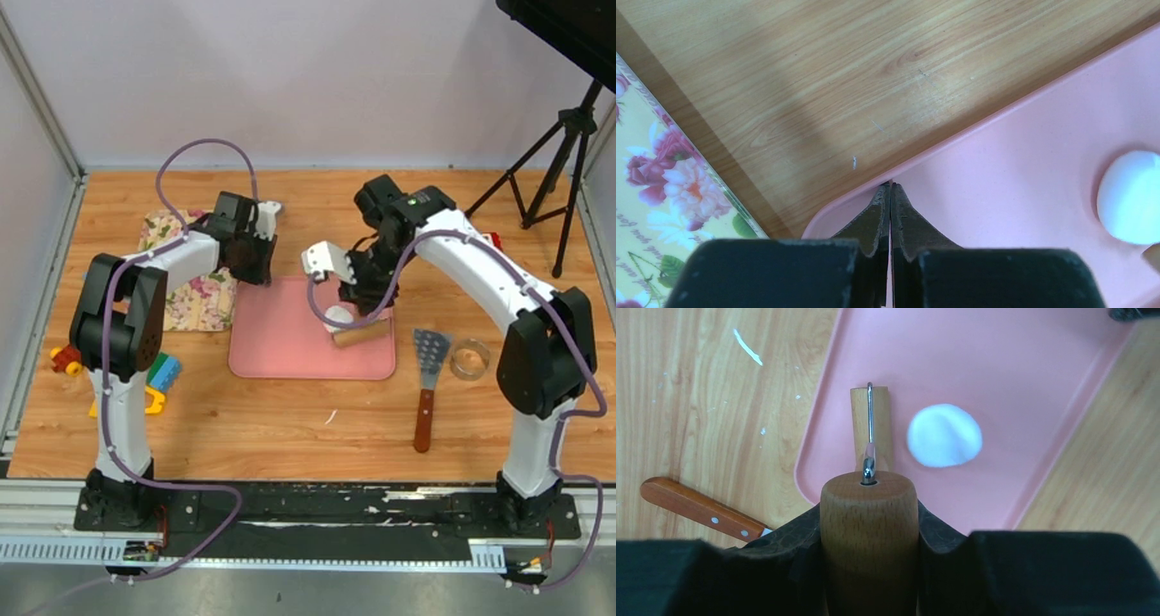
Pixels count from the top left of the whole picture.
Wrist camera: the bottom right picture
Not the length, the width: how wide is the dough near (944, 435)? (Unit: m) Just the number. 0.065
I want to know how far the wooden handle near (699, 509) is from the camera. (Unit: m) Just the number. 0.262
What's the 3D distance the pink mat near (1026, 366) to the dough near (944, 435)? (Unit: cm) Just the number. 9.1
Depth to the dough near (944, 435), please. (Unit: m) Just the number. 0.240
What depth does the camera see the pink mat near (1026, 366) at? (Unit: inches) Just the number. 9.2
